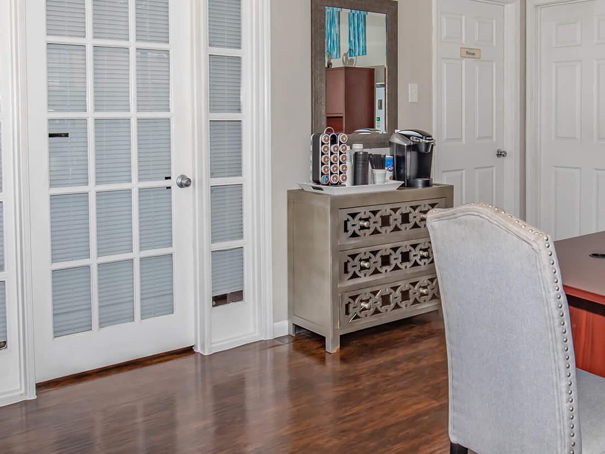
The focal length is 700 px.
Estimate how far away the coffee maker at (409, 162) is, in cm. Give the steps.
Edges: (411, 129), (411, 187)
Real span ≈ 35.1 cm
Span in the image = 187 − 129 = 58 px
Depth = focal length × real span / span in the image = 700 × 35.1 / 58 = 423.6 cm
